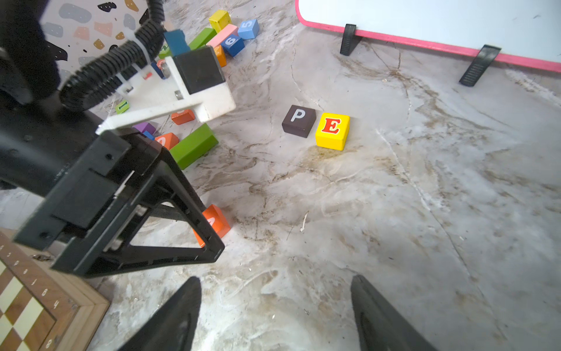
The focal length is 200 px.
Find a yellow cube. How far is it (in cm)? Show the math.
Position in the image: (332, 132)
Edges: (318, 127), (347, 133)
Size in pixels = sqrt((347 - 318)**2 + (133 - 127)**2) = 30 px
Physical size ~ 3.0 cm
Distance from the camera = focal length * physical size / size in pixels = 200 * 3.0 / 30 = 20.0 cm
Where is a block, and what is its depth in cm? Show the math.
Position in the image: (299, 121)
Edges: (285, 116), (313, 124)
Size in pixels = sqrt((313 - 285)**2 + (124 - 116)**2) = 29 px
Physical size ~ 3.3 cm
Distance from the camera = focal length * physical size / size in pixels = 200 * 3.3 / 29 = 22.8 cm
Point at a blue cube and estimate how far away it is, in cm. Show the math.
Position in the image: (248, 29)
Edges: (238, 31), (259, 28)
Size in pixels = sqrt((259 - 238)**2 + (31 - 28)**2) = 21 px
Physical size ~ 3.8 cm
Distance from the camera = focal length * physical size / size in pixels = 200 * 3.8 / 21 = 36.2 cm
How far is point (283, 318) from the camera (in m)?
0.16
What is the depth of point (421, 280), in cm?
14.5
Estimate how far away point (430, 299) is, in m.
0.14
